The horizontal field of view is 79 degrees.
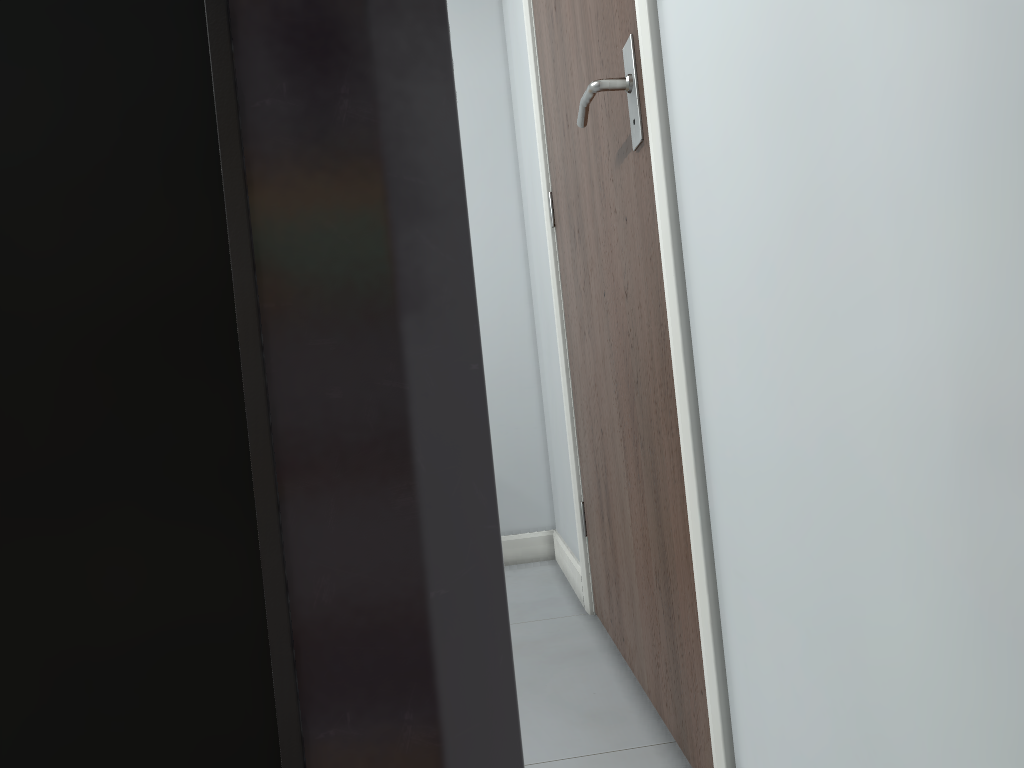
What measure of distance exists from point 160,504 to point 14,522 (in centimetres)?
3.7

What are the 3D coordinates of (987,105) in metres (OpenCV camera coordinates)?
(0.250, -0.147, 0.328)

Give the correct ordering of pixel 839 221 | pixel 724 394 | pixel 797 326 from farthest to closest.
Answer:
pixel 724 394 → pixel 797 326 → pixel 839 221

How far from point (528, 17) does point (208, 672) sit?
1.780 m

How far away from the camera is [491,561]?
188mm

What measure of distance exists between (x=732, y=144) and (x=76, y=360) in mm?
600

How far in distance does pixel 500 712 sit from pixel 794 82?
1.685 ft

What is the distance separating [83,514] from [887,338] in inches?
17.80

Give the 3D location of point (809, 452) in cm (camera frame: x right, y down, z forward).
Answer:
(25.3, 5.8, 52.9)

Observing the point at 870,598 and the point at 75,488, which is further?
the point at 870,598

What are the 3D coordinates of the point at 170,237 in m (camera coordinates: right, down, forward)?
(-0.090, -0.039, 0.165)

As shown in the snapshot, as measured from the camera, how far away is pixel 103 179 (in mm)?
164

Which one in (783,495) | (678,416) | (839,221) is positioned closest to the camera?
(839,221)

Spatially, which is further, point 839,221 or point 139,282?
point 839,221

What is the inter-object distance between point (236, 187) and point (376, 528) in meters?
0.098

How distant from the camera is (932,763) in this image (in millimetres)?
419

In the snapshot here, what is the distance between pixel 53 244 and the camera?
0.163 m

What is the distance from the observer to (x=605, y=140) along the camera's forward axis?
3.479 ft

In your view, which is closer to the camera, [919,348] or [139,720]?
[139,720]

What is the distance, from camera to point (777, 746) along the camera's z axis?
25.39 inches

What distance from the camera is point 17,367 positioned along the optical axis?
0.532ft

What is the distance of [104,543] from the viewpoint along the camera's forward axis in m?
0.163

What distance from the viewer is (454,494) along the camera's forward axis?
0.587 ft
